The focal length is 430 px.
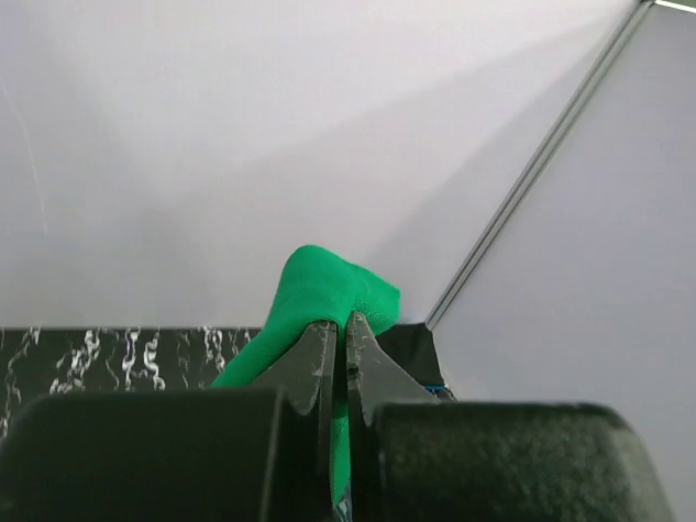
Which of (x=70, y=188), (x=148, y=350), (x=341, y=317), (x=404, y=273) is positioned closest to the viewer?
(x=341, y=317)

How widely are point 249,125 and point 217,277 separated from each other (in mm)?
336

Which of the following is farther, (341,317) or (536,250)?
(536,250)

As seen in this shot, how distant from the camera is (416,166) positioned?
0.901 metres

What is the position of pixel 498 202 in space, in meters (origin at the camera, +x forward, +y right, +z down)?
(1.072, 0.378, -0.146)

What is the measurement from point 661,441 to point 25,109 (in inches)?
45.72

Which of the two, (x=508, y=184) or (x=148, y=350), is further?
(x=508, y=184)

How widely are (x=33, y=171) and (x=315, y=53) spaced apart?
462mm

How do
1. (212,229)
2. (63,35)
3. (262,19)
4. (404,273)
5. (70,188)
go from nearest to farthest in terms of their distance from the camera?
(63,35)
(262,19)
(70,188)
(212,229)
(404,273)

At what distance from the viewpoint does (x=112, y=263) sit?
2.568 feet

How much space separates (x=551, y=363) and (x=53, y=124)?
104.1 cm

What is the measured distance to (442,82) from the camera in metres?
0.793

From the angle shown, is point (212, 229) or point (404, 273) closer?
point (212, 229)

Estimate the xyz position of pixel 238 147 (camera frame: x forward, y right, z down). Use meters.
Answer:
(0.731, -0.187, -0.193)

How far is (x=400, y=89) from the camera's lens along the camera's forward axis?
0.772 meters

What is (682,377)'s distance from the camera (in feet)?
2.456

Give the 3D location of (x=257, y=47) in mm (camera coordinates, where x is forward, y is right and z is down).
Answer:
(639, -134, -318)

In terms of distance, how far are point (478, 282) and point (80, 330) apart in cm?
94.2

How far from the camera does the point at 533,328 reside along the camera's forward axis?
3.304ft

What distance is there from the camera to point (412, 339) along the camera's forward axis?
3.698 ft

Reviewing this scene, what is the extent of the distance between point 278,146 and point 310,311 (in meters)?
0.668

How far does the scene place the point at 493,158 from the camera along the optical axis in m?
0.967

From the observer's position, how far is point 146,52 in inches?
23.26
